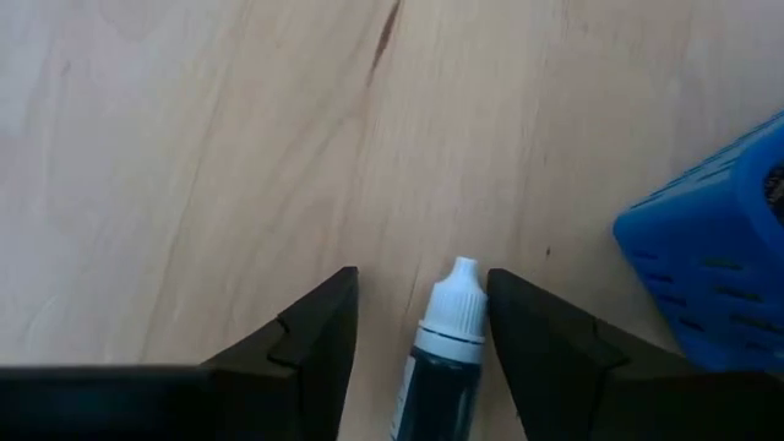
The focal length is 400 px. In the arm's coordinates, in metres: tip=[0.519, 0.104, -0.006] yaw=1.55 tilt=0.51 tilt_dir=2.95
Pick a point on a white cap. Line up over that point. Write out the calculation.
White cap: pixel (450, 335)
Spot straight below the gripper: (429, 285)
Offset right in the picture ≈ 0.004 m
Offset up in the picture ≈ -0.012 m
Picture right, in the arm's axes = (cos(yaw), sin(yaw)) = (cos(1.55), sin(1.55)) = (0.021, 1.000)
Picture up, in the arm's axes = (-sin(yaw), cos(yaw)) = (-1.000, 0.021)
Move = offset right · picture right + offset up · picture up = 0.004 · (0.021, 1.000) + (-0.012) · (-1.000, 0.021) = (0.012, 0.004) m
New position = tip + move = (0.519, 0.104) + (0.012, 0.004) = (0.531, 0.108) m
Distance to move = √(0.012² + 0.004²) = 0.013 m
Already lined up (within 0.02 m)? 0.013 < 0.02, so yes
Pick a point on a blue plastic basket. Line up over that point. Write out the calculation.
Blue plastic basket: pixel (701, 232)
Spot straight below the gripper: (429, 285)
Offset right in the picture ≈ 0.044 m
Offset up in the picture ≈ 0.011 m
Picture right, in the arm's axes = (cos(yaw), sin(yaw)) = (cos(1.55), sin(1.55)) = (0.021, 1.000)
Picture up, in the arm's axes = (-sin(yaw), cos(yaw)) = (-1.000, 0.021)
Move = offset right · picture right + offset up · picture up = 0.044 · (0.021, 1.000) + 0.011 · (-1.000, 0.021) = (-0.010, 0.044) m
New position = tip + move = (0.519, 0.104) + (-0.010, 0.044) = (0.509, 0.148) m
Distance to move = √((-0.010)² + 0.044²) = 0.045 m
Already lined up (within 0.02 m)? 0.045 ≥ 0.02, so no
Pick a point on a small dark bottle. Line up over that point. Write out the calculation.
Small dark bottle: pixel (436, 397)
Spot straight below the gripper: (429, 285)
Offset right in the picture ≈ 0.001 m
Offset up in the picture ≈ -0.027 m
Picture right, in the arm's axes = (cos(yaw), sin(yaw)) = (cos(1.55), sin(1.55)) = (0.021, 1.000)
Picture up, in the arm's axes = (-sin(yaw), cos(yaw)) = (-1.000, 0.021)
Move = offset right · picture right + offset up · picture up = 0.001 · (0.021, 1.000) + (-0.027) · (-1.000, 0.021) = (0.027, 0.000) m
New position = tip + move = (0.519, 0.104) + (0.027, 0.000) = (0.546, 0.104) m
Distance to move = √(0.027² + 0.000²) = 0.027 m
Already lined up (within 0.02 m)? 0.027 ≥ 0.02, so no
